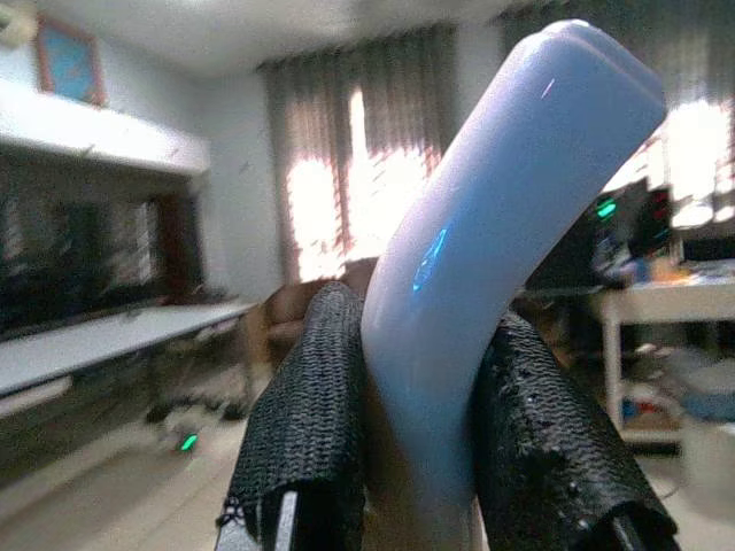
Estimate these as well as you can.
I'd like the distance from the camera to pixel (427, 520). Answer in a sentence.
The depth is 77 mm.

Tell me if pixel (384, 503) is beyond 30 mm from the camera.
yes

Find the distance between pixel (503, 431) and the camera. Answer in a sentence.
It's 61 mm away.

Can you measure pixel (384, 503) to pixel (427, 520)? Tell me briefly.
Straight line: 8 mm.

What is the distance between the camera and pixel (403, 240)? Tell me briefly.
Roughly 75 mm.

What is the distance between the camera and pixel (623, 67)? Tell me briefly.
67 mm.

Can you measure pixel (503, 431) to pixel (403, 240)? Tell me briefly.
Approximately 32 mm.

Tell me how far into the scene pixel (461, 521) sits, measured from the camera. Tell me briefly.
79 mm.

